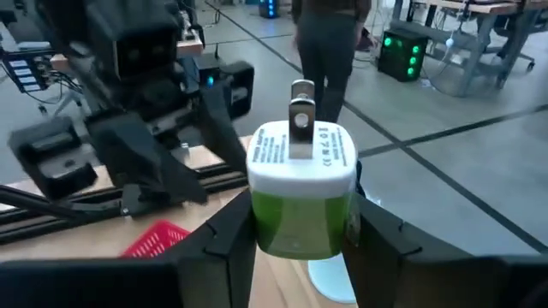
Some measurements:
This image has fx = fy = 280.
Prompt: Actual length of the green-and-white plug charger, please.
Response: 55 millimeters.

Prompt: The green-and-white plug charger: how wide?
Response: 28 millimeters.

